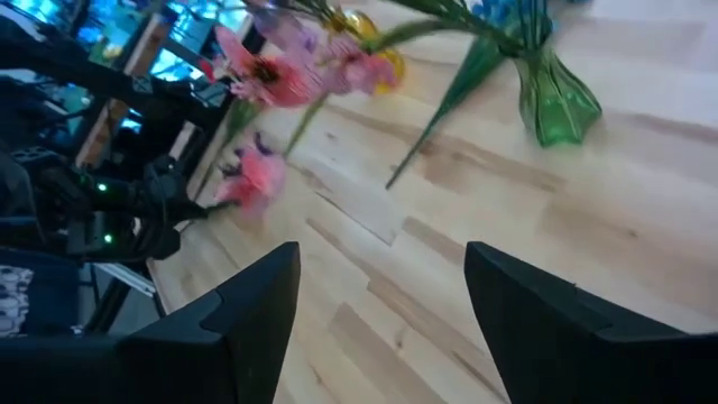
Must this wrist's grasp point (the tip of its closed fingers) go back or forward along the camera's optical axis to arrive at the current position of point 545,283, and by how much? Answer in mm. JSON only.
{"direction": "back", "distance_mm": 31}

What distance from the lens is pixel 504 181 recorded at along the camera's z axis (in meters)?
0.362

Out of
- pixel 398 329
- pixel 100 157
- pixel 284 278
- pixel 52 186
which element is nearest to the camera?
pixel 284 278

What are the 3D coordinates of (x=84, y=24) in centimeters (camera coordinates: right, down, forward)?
(-193.5, -123.5, 255.9)

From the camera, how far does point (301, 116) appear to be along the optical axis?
2.024 ft

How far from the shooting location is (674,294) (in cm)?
25.7

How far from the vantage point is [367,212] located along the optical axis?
0.461 metres

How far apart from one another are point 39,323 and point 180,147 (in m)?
3.179

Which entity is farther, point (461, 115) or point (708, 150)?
point (461, 115)

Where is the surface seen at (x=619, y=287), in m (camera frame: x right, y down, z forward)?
(0.203, 0.069, 0.278)

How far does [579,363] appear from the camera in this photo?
0.206 ft

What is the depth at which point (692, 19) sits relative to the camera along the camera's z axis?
30.2cm

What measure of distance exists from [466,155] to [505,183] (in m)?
0.056

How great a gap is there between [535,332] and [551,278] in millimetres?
14

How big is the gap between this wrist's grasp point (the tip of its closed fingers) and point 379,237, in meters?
0.331

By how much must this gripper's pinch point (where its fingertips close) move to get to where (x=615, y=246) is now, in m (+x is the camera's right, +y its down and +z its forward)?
(0.196, 0.020, 0.179)

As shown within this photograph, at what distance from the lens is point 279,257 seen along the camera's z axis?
0.303 feet

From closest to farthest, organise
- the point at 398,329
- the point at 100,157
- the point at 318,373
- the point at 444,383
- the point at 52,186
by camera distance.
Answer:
1. the point at 444,383
2. the point at 398,329
3. the point at 318,373
4. the point at 52,186
5. the point at 100,157

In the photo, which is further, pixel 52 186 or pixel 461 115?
pixel 52 186

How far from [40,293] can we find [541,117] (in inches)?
164.01

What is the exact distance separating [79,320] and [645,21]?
4.077 metres

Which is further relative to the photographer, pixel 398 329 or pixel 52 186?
pixel 52 186

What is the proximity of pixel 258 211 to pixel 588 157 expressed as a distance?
0.474 m

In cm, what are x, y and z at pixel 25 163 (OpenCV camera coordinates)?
(-43.9, -4.6, 47.7)

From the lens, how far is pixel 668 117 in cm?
29.2

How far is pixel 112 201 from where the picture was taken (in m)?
0.555

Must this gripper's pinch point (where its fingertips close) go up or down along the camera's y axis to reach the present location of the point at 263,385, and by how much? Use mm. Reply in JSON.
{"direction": "down", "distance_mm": 20}
